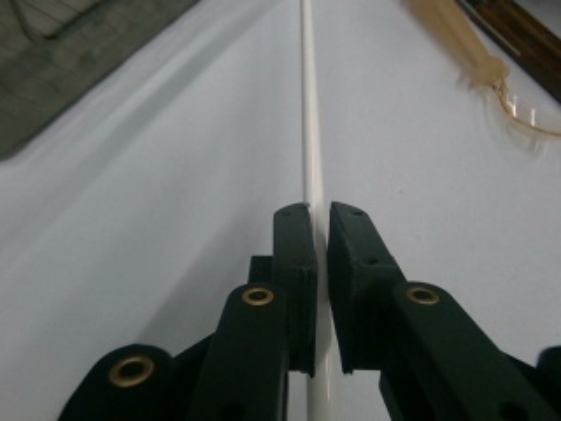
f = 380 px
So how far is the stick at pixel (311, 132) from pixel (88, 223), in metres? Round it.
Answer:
0.09
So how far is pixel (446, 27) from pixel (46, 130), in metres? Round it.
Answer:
0.21
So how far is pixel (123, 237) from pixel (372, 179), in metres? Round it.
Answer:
0.11
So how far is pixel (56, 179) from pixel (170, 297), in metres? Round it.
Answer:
0.06
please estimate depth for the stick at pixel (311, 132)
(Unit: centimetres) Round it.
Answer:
16
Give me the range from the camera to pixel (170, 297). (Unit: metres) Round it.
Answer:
0.13
